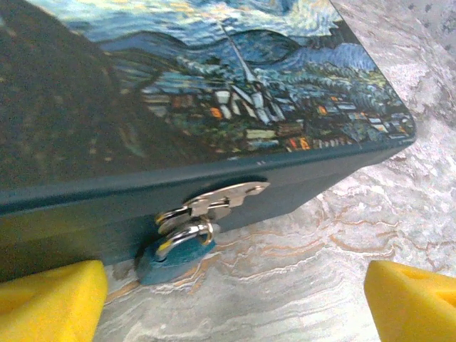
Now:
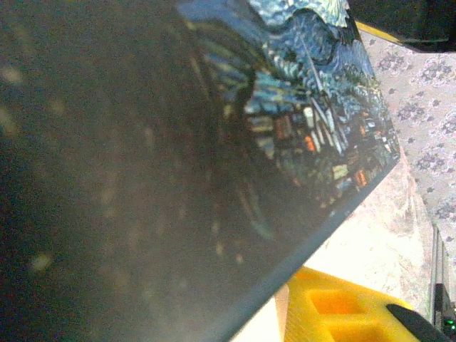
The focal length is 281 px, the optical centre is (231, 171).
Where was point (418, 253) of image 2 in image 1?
out of view
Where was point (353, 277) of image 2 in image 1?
out of view
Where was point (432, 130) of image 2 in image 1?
out of view
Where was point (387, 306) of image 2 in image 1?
out of view
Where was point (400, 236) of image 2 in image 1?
out of view
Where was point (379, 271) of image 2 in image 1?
out of view
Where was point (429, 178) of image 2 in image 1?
out of view
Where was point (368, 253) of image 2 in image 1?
out of view
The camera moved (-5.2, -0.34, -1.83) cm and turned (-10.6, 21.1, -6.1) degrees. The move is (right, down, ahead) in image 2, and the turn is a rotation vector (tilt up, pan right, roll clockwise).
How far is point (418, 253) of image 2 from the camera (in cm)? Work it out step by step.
Match in image 1: out of view, so can't triangulate
Estimated depth ≈ 41.1 cm
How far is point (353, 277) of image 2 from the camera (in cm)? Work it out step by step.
Match in image 1: out of view, so can't triangulate
Estimated depth ≈ 22.1 cm
